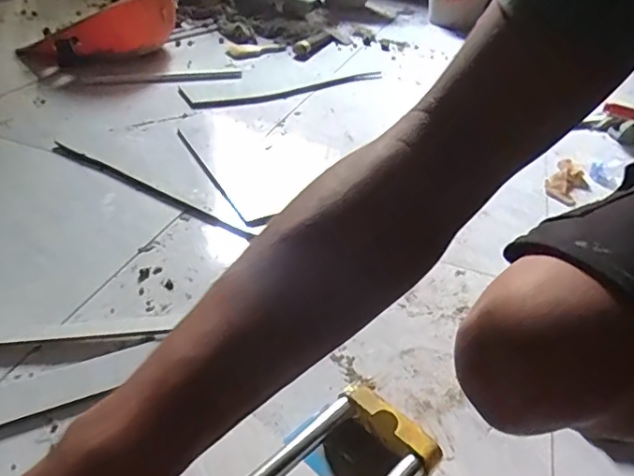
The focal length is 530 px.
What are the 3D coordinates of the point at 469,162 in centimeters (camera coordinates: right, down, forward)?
(8.4, -4.1, 28.9)

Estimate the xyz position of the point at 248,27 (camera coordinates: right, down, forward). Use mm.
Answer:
(-229, -704, 1761)

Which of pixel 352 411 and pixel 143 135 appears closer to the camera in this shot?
pixel 352 411

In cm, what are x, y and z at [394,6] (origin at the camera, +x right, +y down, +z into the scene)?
(34.4, -102.6, 232.7)

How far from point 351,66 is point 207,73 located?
0.467 metres

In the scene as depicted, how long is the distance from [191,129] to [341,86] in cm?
51.0

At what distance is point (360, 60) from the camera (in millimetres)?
1726

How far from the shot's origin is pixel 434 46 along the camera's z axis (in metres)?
1.909

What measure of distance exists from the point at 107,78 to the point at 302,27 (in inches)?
31.98

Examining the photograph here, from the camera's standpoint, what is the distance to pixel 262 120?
4.115 feet

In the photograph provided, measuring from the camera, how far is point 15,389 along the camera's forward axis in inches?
23.14

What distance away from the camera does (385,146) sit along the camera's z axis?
28.8 cm

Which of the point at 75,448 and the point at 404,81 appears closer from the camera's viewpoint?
the point at 75,448

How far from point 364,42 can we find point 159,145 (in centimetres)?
107.2

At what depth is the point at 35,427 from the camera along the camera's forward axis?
55.5cm

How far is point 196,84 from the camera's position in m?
1.393

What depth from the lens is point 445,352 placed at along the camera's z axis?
2.280 ft

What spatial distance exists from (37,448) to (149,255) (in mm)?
327

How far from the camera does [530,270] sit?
0.358m

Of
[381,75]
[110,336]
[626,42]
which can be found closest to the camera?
[626,42]

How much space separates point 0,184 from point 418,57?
136.3cm

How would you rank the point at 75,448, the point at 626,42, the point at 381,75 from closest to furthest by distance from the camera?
the point at 75,448 → the point at 626,42 → the point at 381,75
